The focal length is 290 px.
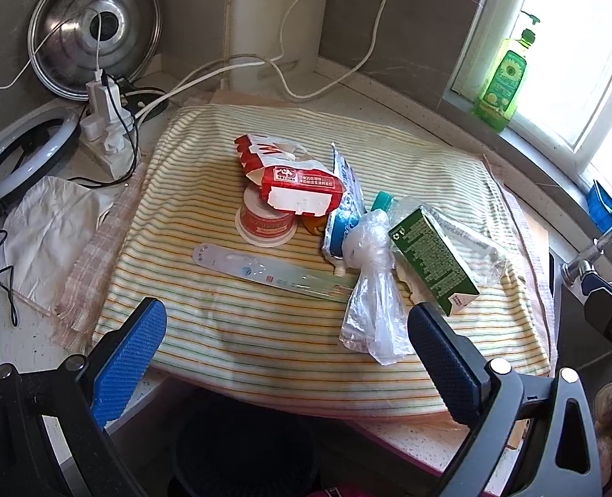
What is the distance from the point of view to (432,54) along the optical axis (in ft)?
1.555

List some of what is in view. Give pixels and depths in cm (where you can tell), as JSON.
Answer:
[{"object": "dark bin", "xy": [245, 451]}, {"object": "red cup", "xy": [265, 226], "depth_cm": 30.4}, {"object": "striped cloth", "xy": [263, 338], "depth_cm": 26.1}]

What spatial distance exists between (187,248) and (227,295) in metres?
0.071

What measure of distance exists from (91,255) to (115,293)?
68 millimetres

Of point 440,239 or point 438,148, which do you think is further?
point 438,148

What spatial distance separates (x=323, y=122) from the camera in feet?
1.613

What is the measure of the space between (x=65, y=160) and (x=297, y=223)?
401mm

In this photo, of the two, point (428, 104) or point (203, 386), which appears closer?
point (203, 386)

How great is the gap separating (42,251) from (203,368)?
25.4 centimetres

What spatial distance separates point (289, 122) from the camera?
1.553ft

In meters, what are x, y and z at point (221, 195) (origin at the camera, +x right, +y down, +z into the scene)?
(-0.105, -0.065, 0.348)

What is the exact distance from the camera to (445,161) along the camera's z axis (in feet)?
1.616

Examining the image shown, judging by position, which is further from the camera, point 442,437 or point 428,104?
point 428,104

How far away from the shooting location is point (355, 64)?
1.918 feet

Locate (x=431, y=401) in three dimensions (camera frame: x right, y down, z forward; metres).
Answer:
(0.124, 0.150, 0.237)

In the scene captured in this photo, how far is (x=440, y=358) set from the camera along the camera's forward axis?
0.279 feet

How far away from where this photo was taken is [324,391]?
0.239 metres

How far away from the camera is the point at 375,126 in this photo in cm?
51.2
